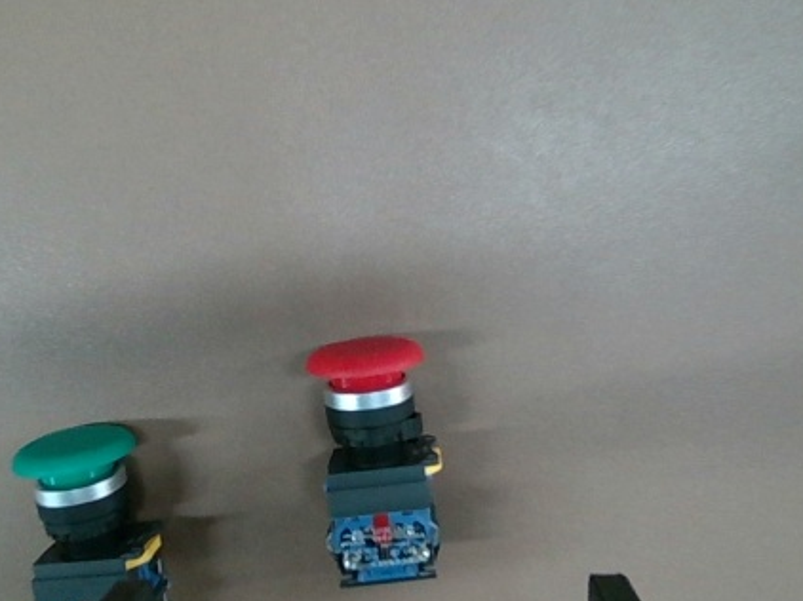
(1) If the robot pushed the red cap near (360, 366) sideways toward the green-capped button near (77, 457), would it push to the left or right, as seen by the camera?
Solution: Left
(2) Which half of the photo, left or right, would you crop off to get rid of the green-capped button near (77, 457)?
Solution: Left
